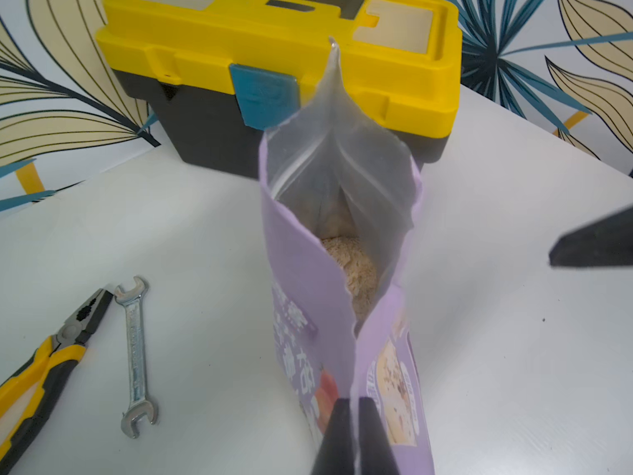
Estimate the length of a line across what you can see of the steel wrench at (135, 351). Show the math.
Physical span ≈ 12.4 cm
Opposite edges: (133, 288), (139, 420)
Span in pixels = sqrt((139 - 133)^2 + (420 - 288)^2) = 132 px
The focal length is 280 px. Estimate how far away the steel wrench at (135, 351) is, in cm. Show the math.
Distance from the camera = focal length * physical span / span in pixels = 280 * 12.4 / 132 = 26.3 cm
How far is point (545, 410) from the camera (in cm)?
27.3
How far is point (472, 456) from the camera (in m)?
0.249
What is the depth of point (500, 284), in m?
0.341
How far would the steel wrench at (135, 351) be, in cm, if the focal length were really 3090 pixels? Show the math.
Distance from the camera = focal length * physical span / span in pixels = 3090 * 12.4 / 132 = 290.3 cm
